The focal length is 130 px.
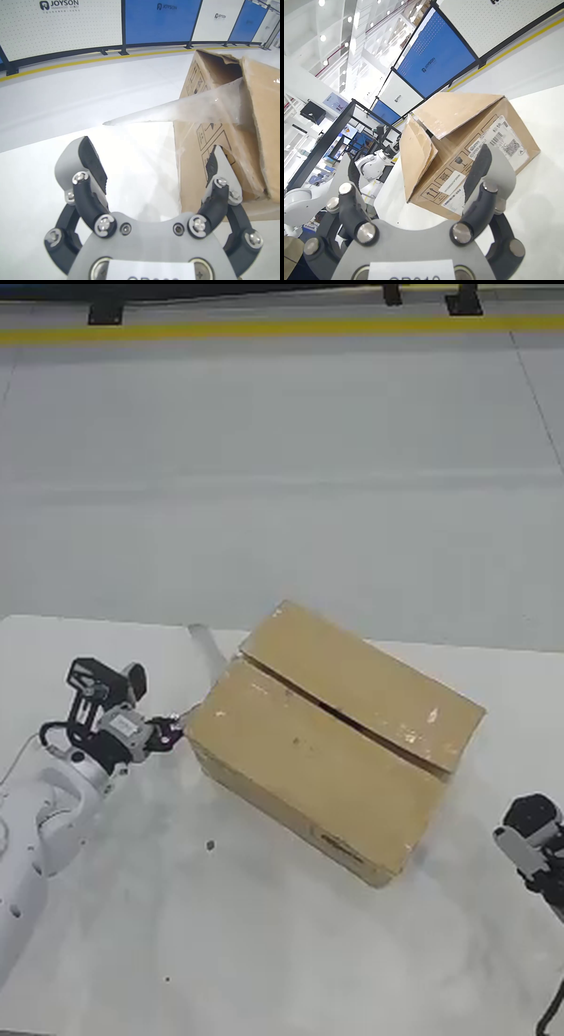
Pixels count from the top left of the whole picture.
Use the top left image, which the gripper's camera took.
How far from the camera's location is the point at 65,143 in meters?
0.264

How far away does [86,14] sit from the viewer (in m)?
1.482

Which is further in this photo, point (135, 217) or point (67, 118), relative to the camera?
point (67, 118)

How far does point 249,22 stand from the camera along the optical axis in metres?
2.713

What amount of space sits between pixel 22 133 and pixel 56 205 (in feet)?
3.647

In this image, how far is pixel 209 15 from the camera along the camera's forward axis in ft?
7.107

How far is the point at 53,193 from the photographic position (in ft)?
0.688

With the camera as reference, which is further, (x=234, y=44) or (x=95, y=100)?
(x=234, y=44)

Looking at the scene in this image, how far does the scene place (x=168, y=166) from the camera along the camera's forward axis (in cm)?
24.7

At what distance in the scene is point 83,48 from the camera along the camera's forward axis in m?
1.740

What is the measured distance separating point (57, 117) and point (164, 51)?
2.121 metres

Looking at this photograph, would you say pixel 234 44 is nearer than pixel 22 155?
No

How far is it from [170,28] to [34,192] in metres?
2.791

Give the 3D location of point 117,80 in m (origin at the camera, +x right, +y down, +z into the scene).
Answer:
(-0.265, -0.708, 1.518)

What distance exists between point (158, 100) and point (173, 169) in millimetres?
1175

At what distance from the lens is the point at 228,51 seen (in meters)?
2.692

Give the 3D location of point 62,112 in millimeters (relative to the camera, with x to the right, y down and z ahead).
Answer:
(-669, -235, 1136)

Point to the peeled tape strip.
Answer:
(171, 112)
